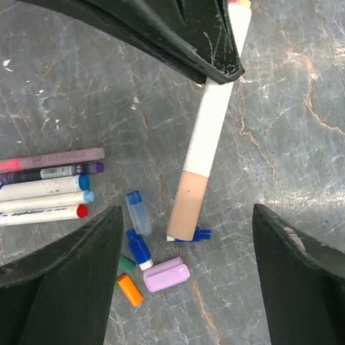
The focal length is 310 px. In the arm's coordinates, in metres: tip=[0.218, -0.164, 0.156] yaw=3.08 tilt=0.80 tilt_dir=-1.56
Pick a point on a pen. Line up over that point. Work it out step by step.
Pen: pixel (208, 129)
Going straight down, the gripper lands at: (187, 212)
Gap right in the picture ≈ 0.011 m
Gap up in the picture ≈ 0.040 m
Picture right, in the arm's axes = (cos(yaw), sin(yaw)) = (cos(3.08), sin(3.08)) = (-0.998, 0.062)
Picture up, in the arm's axes = (-sin(yaw), cos(yaw)) = (-0.062, -0.998)
Move = gap right × picture right + gap up × picture up = 0.011 × (-0.998, 0.062) + 0.040 × (-0.062, -0.998) = (-0.013, -0.039) m
New position = tip + move = (0.218, -0.164) + (-0.013, -0.039) = (0.205, -0.203) m
Length of the move = √((-0.013)² + (-0.039)²) = 0.041 m
Lined up before the move (within 0.02 m)? 0.041 ≥ 0.02, so no
